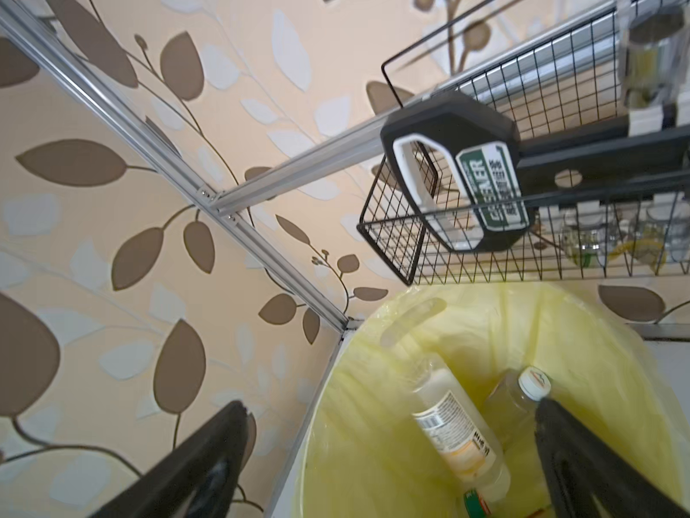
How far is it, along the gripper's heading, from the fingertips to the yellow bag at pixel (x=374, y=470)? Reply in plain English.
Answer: Measured along the approach axis, the fingertips are short of the yellow bag at pixel (x=374, y=470) by 11.2 centimeters.
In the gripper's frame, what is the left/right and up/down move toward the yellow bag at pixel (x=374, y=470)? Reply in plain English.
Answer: Aligning the claw with the yellow bag at pixel (x=374, y=470) in the tool frame takes 1.6 centimeters to the left and 23.1 centimeters down.
